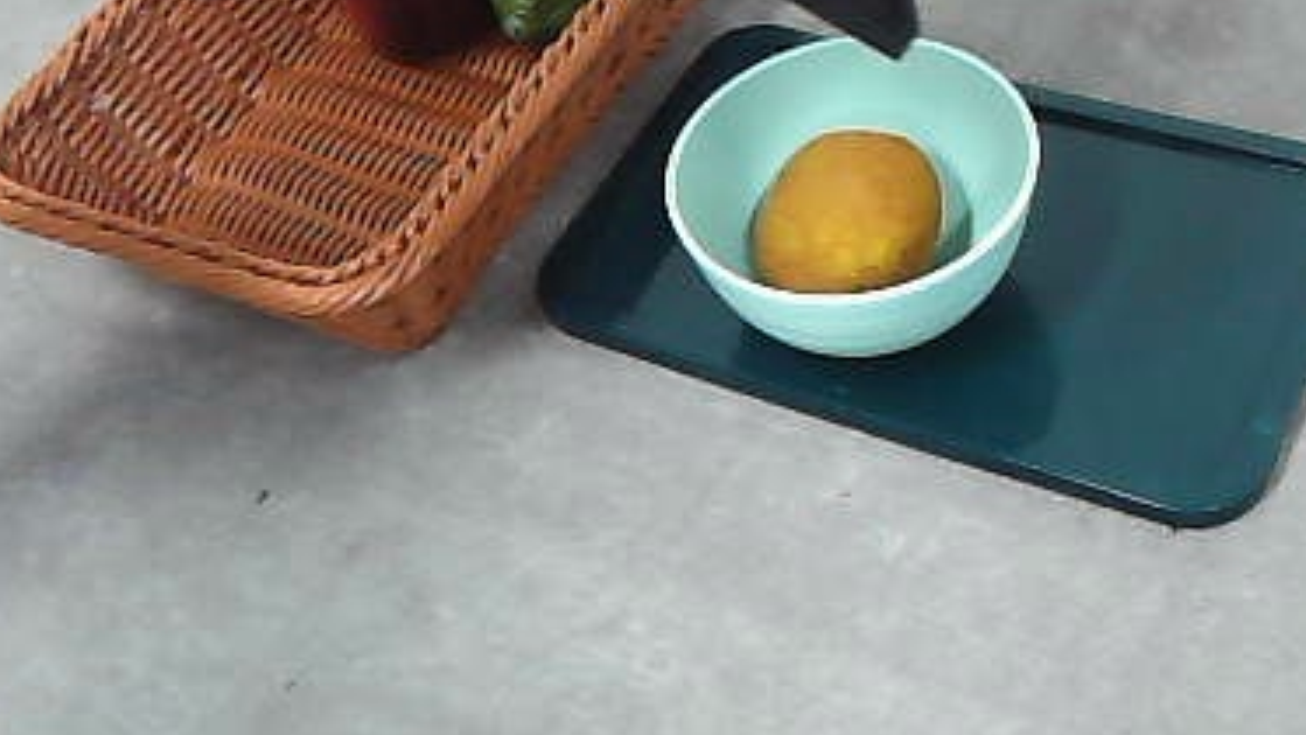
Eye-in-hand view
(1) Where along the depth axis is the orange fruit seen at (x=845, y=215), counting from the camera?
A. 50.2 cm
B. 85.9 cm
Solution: A
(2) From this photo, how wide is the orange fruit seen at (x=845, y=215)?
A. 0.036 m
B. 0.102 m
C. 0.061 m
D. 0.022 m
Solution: C
